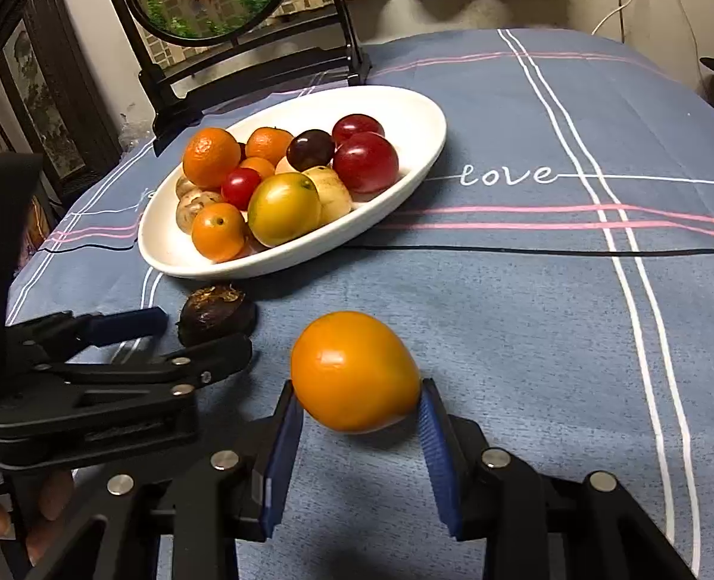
Check which of the spot at pixel (300, 0) and the spot at pixel (225, 487) is farther from the camera. The spot at pixel (300, 0)
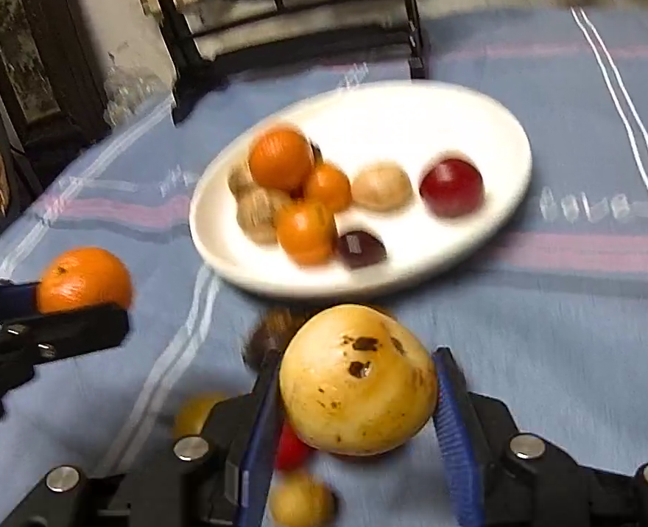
Check which of the spot at pixel (585, 223) and the spot at pixel (388, 93) is farther from the camera. The spot at pixel (388, 93)
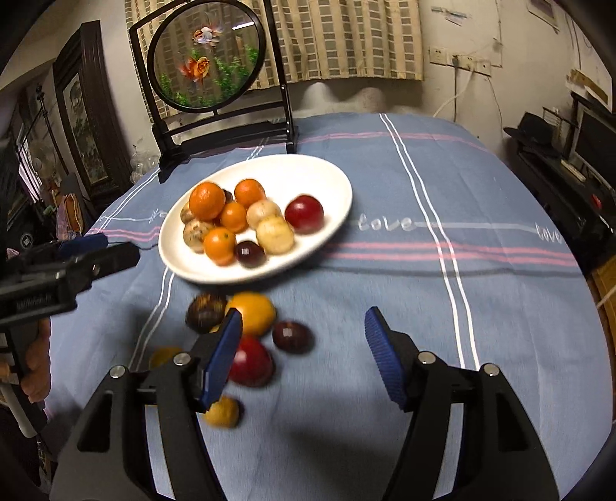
Check which of the spot at pixel (384, 427) and the spot at pixel (475, 333) is farther from the camera. The spot at pixel (475, 333)
